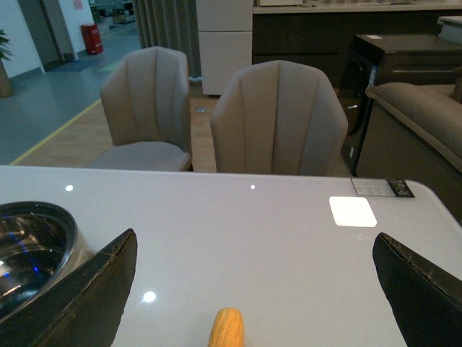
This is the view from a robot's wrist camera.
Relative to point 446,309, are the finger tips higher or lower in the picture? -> Higher
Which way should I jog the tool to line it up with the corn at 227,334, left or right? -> Left
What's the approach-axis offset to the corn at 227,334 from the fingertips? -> Approx. 5.3 in
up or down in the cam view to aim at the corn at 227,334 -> Down
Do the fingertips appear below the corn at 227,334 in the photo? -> No
